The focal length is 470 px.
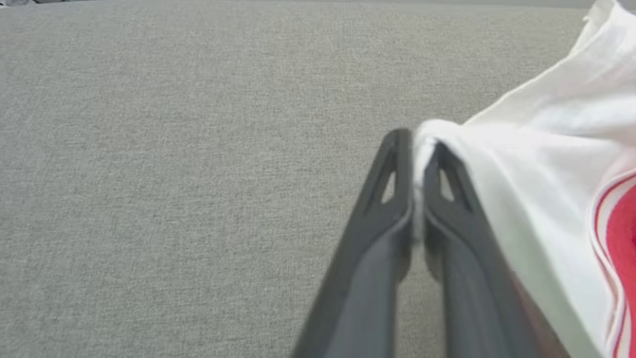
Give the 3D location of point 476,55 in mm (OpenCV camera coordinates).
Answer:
(135, -106, 374)

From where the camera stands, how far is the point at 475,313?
6.5 centimetres

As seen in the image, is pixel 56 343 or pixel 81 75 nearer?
pixel 56 343

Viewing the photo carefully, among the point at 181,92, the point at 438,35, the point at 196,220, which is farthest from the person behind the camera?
the point at 438,35

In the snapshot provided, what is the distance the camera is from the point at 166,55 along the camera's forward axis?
14.77 inches

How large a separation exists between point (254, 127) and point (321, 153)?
52mm

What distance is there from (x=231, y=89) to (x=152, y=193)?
0.312 feet

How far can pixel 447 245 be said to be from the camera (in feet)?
0.249

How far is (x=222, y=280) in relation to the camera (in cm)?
26.6

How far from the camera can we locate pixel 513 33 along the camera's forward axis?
1.316ft

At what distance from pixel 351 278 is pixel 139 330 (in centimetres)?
21.4

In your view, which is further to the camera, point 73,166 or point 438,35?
point 438,35

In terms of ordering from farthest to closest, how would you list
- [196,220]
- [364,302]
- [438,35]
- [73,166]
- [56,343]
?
[438,35] > [73,166] > [196,220] > [56,343] > [364,302]

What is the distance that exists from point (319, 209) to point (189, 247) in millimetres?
74

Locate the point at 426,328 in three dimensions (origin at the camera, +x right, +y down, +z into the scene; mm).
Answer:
(55, 76, 242)

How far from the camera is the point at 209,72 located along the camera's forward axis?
36.0 centimetres

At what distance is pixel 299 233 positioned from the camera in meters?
0.279

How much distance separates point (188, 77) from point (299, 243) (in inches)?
6.48

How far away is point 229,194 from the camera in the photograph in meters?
0.295

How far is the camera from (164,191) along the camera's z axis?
0.979ft

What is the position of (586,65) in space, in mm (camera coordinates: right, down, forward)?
(81, -34, 127)

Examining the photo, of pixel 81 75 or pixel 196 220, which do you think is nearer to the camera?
pixel 196 220

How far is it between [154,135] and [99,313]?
114 mm
